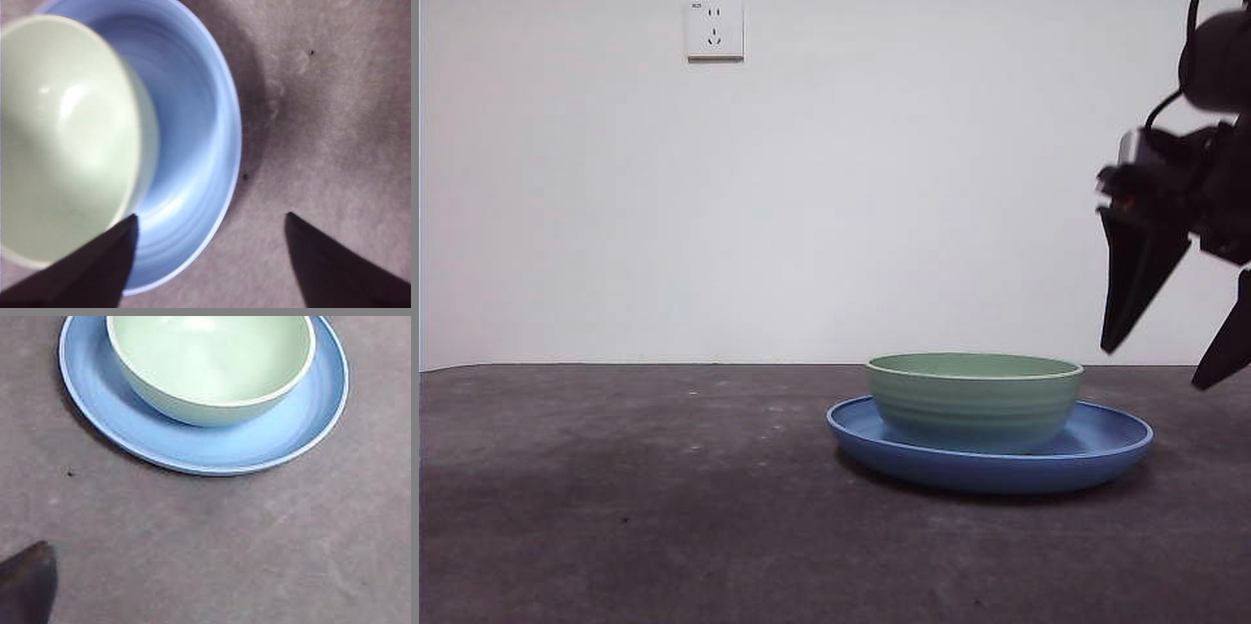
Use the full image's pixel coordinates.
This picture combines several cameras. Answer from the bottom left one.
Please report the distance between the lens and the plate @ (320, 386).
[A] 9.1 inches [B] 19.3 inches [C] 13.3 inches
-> [B] 19.3 inches
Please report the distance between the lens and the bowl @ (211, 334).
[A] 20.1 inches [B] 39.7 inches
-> [A] 20.1 inches
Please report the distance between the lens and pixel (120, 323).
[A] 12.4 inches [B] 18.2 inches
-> [B] 18.2 inches
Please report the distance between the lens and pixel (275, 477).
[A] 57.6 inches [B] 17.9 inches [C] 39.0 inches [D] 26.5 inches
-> [B] 17.9 inches
